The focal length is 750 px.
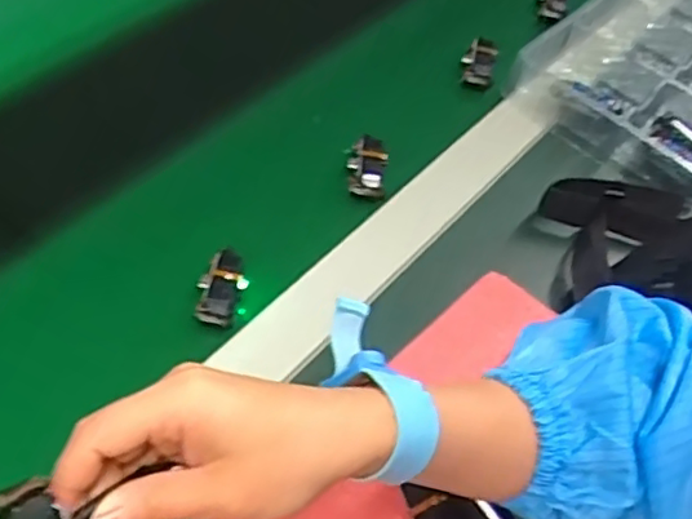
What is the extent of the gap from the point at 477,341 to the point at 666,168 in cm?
24.1

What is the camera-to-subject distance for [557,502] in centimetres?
34.2

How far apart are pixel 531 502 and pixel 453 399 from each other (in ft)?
0.209

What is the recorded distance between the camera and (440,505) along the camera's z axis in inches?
14.37

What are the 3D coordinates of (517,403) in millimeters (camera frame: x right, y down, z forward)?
(78, 65, 343)

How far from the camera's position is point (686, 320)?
40.3 cm

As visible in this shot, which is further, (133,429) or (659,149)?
(659,149)

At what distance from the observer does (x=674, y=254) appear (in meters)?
0.473

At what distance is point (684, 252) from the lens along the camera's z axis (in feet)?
1.542

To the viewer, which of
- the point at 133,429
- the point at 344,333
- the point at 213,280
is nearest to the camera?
the point at 133,429

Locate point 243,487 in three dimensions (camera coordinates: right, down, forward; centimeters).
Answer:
(-3.8, 8.4, 27.4)

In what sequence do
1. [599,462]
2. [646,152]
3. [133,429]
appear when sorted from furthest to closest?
1. [646,152]
2. [599,462]
3. [133,429]

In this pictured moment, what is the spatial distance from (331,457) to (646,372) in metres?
0.174

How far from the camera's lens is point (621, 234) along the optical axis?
0.548m

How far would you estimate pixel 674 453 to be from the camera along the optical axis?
325 mm

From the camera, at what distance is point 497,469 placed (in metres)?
0.338

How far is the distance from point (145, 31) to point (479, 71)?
518 mm

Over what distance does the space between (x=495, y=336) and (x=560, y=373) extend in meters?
0.121

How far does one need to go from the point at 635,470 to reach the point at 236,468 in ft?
0.572

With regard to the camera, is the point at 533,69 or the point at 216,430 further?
the point at 533,69

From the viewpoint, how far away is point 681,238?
485 millimetres

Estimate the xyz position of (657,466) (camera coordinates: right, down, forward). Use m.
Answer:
(0.134, 0.089, 0.328)

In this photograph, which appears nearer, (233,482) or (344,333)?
(233,482)
